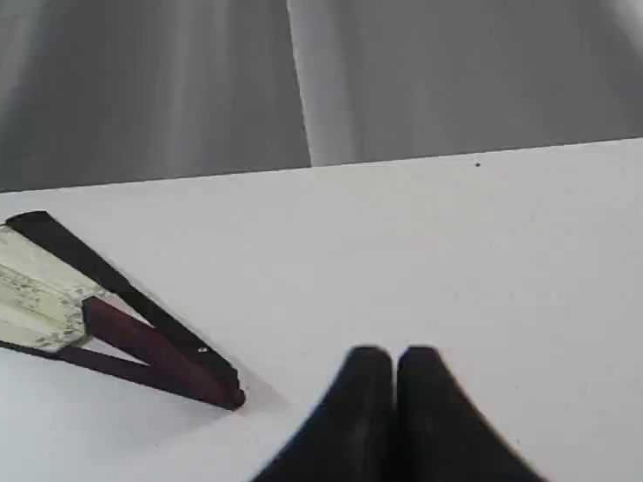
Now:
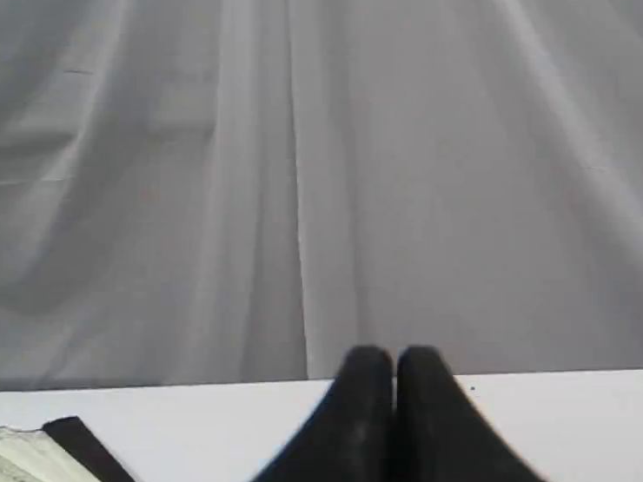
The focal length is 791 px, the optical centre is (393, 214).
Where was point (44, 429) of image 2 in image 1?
[8, 224]
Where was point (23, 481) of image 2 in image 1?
out of view
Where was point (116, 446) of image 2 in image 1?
[89, 236]
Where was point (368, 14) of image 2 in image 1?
out of view
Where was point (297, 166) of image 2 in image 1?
out of view
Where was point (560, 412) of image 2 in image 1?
[578, 180]
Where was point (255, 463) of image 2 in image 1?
[242, 244]
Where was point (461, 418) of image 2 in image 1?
on the gripper
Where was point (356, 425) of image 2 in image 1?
on the gripper
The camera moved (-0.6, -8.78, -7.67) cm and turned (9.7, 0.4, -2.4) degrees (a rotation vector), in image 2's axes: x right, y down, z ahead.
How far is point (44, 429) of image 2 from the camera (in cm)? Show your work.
In image 1: (8, 224)
Lens distortion: small
Corrected for the turn = (8, 224) rotated by (-9.7, -0.4, 2.4) degrees = (-8, 343)
Parallax in y = 343 - 429 = -86 px
Pixels from centre = 343 - 214 = 129 px
Depth = (focal length * move down - pixels from centre * move ahead) / parallax = (791 * (-8.78) - 129 * (-7.67)) / (-86) = (-6944.98 - (-989.43)) / (-86) = -5955.55 / (-86) = 69.3 cm
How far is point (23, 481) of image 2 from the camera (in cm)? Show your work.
In image 1: out of view, so can't triangulate
Depth by eye: about 60.9 cm
